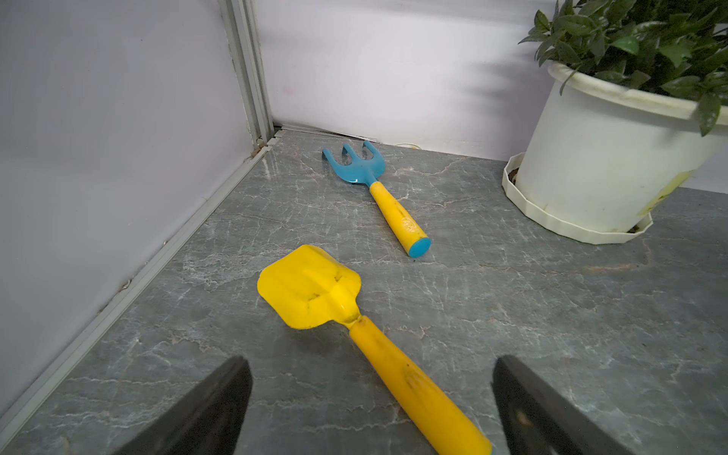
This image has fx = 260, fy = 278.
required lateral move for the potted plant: Right.
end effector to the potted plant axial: 15.6 cm.
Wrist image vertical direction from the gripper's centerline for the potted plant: Up.
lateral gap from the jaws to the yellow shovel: 4.5 cm left.
